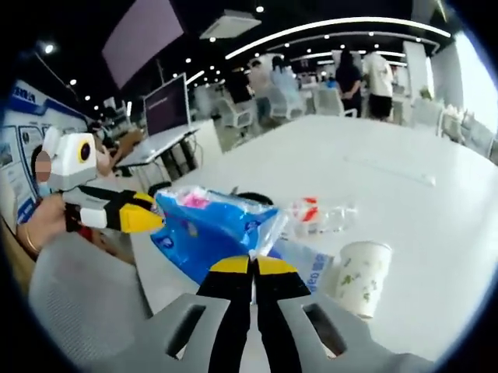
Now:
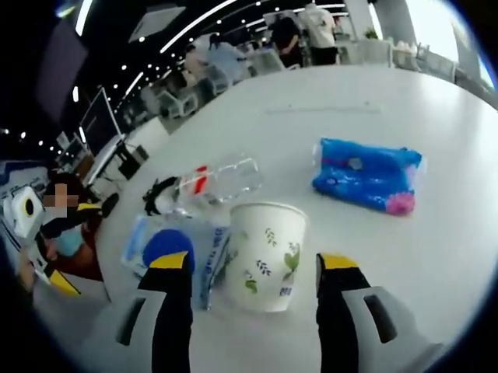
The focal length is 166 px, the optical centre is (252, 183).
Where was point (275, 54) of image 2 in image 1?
[337, 95]
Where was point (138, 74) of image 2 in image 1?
[198, 71]
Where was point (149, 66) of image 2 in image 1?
[211, 68]
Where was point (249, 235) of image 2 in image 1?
[369, 263]
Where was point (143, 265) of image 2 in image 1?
hidden
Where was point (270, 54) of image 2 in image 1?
[333, 93]
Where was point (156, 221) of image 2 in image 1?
hidden
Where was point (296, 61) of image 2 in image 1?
[354, 105]
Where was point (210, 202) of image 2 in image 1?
[309, 231]
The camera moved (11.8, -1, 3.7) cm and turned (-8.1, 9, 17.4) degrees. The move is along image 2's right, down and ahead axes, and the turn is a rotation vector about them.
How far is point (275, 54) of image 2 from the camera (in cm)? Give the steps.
Same point in image 1: (337, 95)
Lens distortion: too large to triangulate
Estimated depth ≈ 159.4 cm
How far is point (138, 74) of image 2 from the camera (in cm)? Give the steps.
Same point in image 1: (198, 71)
Lens distortion: too large to triangulate
Estimated depth ≈ 305.2 cm
